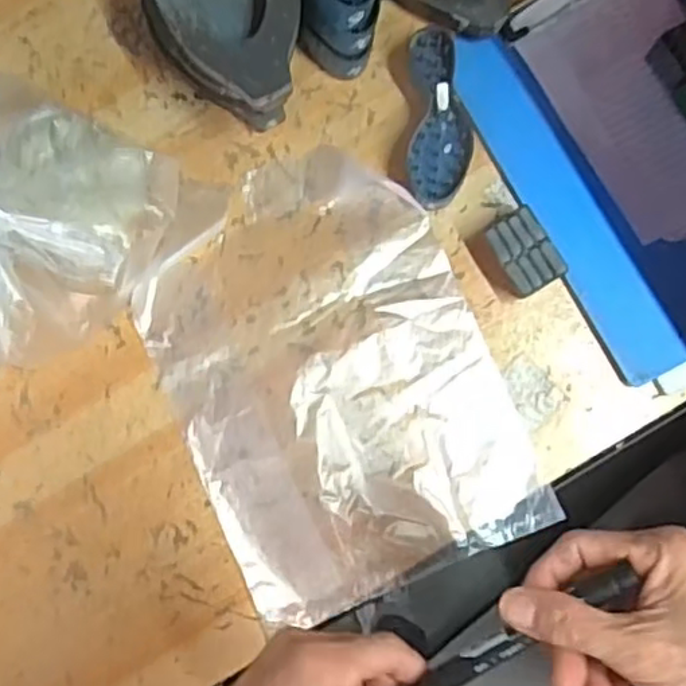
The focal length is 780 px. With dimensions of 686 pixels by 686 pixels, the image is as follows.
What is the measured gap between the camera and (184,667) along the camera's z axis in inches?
23.95

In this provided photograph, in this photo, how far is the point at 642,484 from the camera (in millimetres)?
1338

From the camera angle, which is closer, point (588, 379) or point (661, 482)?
point (588, 379)

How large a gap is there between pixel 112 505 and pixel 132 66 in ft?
1.204

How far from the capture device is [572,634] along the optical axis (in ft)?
1.156

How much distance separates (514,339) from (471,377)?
0.046 m

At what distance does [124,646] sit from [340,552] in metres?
0.192

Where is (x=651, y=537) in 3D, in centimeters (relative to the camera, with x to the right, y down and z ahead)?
(14.7, 9.3, 38.0)

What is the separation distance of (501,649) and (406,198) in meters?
0.376

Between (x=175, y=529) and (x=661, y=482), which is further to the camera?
(x=661, y=482)

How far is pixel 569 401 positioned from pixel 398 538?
6.89 inches

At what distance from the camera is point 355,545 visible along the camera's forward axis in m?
0.616

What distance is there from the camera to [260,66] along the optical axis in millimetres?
544

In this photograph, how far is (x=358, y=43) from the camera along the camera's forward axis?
0.599 m

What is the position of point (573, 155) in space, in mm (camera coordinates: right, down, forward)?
(184, -150, 639)

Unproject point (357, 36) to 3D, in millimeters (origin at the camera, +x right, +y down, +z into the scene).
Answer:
(10, -230, 591)

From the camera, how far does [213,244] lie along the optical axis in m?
0.641

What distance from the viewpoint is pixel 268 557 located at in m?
0.619

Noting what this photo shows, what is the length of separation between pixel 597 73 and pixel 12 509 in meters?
0.590

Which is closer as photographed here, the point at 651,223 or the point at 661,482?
the point at 651,223

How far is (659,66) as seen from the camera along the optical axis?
24.29 inches
